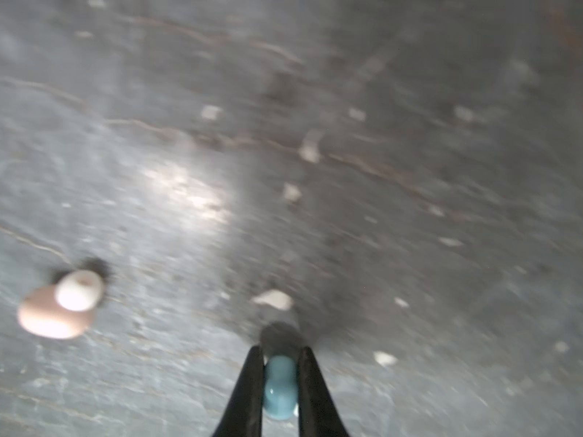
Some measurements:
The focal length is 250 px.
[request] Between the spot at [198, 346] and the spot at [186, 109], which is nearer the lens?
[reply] The spot at [186, 109].
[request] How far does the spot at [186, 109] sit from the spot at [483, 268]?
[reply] 10.3 cm.
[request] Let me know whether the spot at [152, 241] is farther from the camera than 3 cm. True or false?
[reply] True.
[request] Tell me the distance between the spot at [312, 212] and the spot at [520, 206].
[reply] 6.2 cm.
